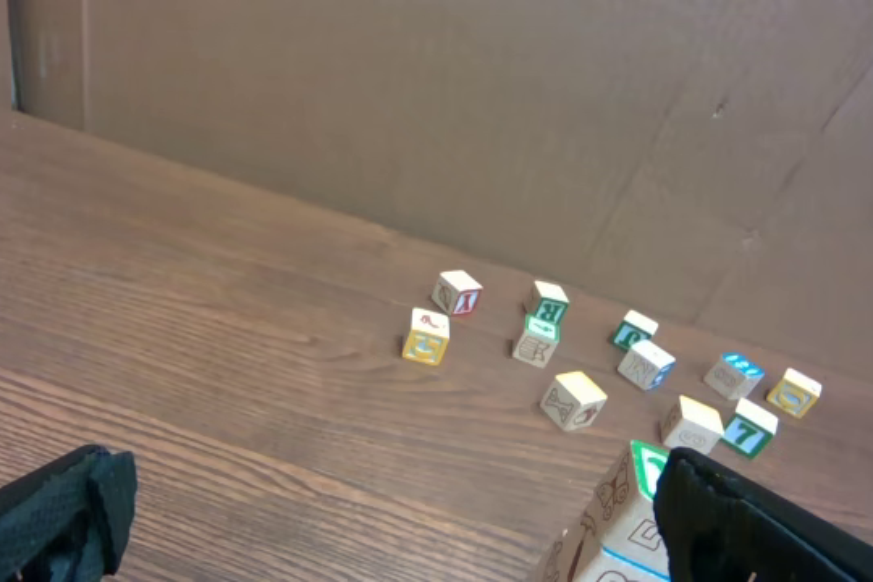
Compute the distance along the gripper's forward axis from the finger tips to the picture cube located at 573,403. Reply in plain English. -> About 23.6 centimeters.
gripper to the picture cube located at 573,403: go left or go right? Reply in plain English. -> Right!
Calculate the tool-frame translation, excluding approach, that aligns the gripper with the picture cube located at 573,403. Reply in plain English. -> Move 14.4 centimeters right and 16.8 centimeters down.
